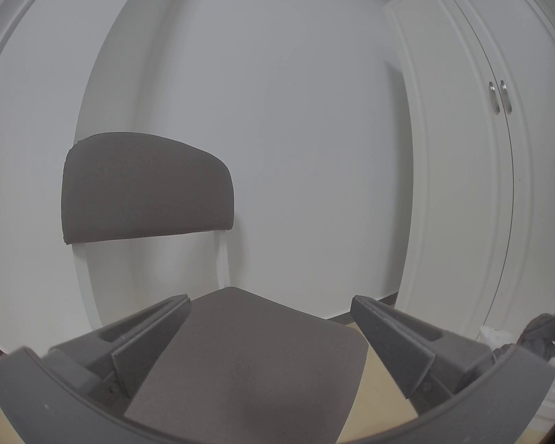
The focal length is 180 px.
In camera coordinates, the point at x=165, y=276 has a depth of 534 millimeters.
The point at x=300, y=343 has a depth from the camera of 276 millimeters.
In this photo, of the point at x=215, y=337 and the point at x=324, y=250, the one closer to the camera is the point at x=215, y=337.
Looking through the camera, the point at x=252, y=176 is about 607 millimeters away.
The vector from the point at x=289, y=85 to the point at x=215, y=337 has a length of 835 millimeters.
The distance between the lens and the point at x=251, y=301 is 405 millimeters.
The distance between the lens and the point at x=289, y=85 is 601 millimeters.
